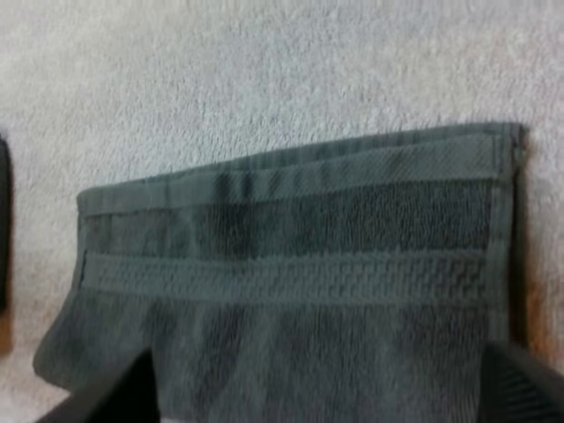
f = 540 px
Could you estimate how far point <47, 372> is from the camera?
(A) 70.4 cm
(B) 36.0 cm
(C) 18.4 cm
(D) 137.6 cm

(B)

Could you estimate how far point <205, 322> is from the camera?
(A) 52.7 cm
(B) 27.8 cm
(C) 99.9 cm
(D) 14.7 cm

(B)

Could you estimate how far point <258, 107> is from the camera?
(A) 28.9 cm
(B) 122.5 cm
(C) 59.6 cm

(A)

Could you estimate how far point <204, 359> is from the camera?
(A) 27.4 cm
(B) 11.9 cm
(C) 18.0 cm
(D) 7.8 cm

(A)

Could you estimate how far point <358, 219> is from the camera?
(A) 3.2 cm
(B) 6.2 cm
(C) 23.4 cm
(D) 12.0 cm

(C)

